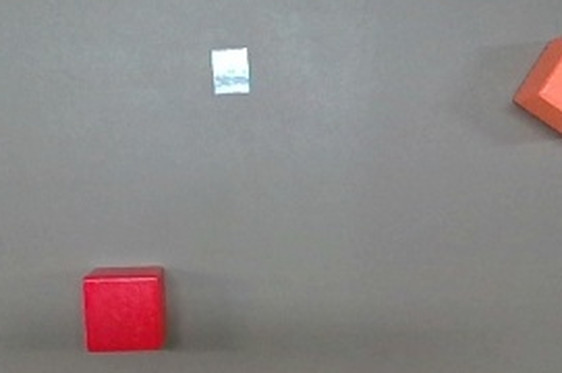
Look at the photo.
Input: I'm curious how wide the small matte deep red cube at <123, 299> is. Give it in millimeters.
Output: I'd say 51 mm.
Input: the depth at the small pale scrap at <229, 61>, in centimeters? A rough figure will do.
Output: Looks like 55 cm.
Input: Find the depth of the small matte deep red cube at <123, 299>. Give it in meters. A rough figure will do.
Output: Its depth is about 0.52 m.
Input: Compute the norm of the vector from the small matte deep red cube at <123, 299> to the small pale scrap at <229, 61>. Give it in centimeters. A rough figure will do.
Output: 18 cm or so.
